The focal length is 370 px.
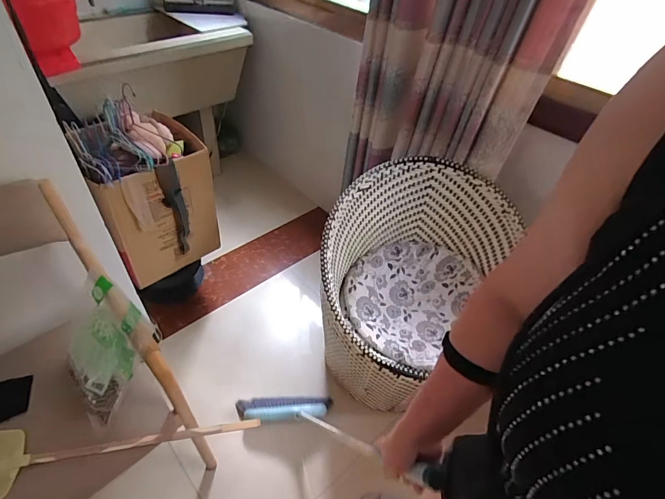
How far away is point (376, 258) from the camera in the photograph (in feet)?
4.163

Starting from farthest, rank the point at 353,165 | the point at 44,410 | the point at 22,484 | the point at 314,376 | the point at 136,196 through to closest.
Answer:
1. the point at 353,165
2. the point at 314,376
3. the point at 136,196
4. the point at 44,410
5. the point at 22,484

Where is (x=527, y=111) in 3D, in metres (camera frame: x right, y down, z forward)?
(0.521, -0.368, 1.071)

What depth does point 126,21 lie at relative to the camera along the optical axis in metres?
1.782

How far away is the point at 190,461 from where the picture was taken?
111.2cm

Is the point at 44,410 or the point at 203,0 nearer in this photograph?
the point at 44,410

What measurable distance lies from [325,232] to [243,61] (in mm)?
1316

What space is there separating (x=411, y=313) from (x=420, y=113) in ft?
2.179

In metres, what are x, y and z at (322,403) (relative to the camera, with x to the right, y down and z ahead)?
(-0.038, 0.538, 1.261)

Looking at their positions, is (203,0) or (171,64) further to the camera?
(203,0)

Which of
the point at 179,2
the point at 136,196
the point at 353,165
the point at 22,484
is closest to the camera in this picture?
the point at 22,484

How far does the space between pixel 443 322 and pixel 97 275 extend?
0.977 metres

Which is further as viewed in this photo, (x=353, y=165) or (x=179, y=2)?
(x=179, y=2)

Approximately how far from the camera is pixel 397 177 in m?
1.212

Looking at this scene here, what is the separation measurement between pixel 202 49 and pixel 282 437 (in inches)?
68.36

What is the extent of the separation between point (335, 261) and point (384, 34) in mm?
758

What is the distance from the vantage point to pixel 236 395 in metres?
1.312

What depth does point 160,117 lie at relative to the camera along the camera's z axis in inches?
51.60

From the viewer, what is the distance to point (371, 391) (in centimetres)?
119.6

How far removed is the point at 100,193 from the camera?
101.5cm

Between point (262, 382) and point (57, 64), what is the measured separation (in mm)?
1383

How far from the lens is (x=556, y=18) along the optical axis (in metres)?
0.914

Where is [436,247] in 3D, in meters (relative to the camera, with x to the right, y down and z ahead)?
(0.347, -0.003, 1.290)
